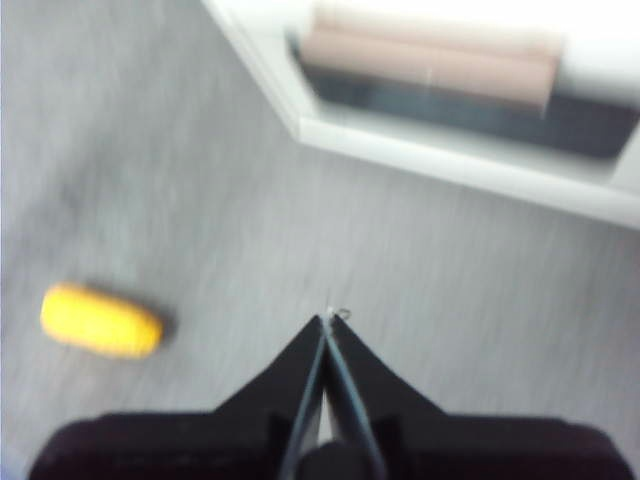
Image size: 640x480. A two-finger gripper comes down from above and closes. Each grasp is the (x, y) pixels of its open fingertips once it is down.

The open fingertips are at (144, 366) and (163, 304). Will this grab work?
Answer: No

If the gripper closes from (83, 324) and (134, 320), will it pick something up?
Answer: No

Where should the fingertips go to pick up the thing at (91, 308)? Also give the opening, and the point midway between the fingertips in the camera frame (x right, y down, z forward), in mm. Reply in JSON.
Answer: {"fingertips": [[99, 356], [123, 291]], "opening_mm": 65, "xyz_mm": [-210, 83, 440]}

